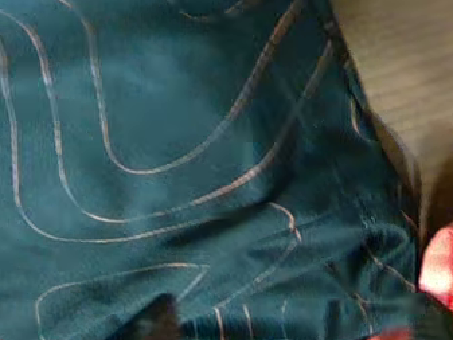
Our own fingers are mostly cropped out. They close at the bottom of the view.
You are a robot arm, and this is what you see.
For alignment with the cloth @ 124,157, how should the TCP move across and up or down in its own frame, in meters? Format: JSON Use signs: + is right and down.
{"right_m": -0.058, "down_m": -0.011}
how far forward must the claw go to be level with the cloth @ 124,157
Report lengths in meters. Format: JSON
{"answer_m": 0.066}
